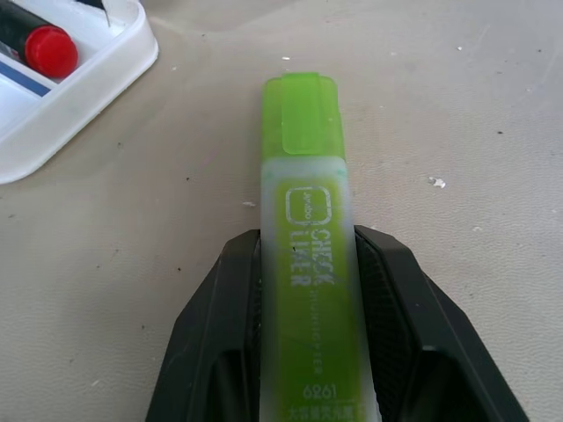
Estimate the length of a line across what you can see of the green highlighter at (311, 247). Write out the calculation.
Actual size ≈ 2.3 cm
Edge pixels: (262, 249), (354, 247)
Size in pixels = √((354 − 262)² + (249 − 247)²) = 92 px
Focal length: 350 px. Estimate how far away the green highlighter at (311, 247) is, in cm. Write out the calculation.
Distance from the camera = focal length × actual size ÷ size in pixels = 350 × 2.3 ÷ 92 = 8.7 cm
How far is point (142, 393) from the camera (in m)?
0.087
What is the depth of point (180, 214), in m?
0.111
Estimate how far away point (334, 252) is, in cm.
8.3
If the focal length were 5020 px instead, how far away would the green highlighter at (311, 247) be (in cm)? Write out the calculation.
Distance from the camera = focal length × actual size ÷ size in pixels = 5020 × 2.3 ÷ 92 = 125.5 cm
